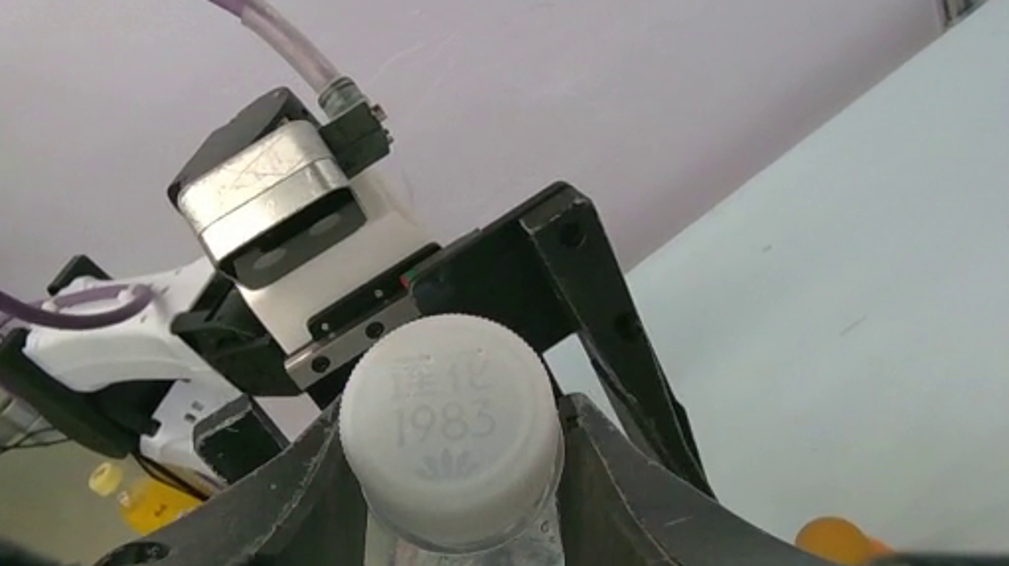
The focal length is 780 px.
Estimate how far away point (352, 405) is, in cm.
12.0
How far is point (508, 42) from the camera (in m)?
0.763
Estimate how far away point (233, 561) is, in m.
0.071
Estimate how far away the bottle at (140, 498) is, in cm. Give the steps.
Actual size ≈ 4.9 cm
Opposite edges: (129, 524), (150, 477)
Size in the image = √((150 - 129)² + (524 - 477)²) = 51 px
Distance = focal length · actual size / size in the image = 780 · 4.9 / 51 = 74.9 cm
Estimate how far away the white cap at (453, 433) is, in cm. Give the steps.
Actual size ≈ 3.6 cm
Opposite edges: (416, 323), (489, 541)
Size in the image = √((489 - 416)² + (541 - 323)²) = 230 px
Distance = focal length · actual size / size in the image = 780 · 3.6 / 230 = 12.2 cm
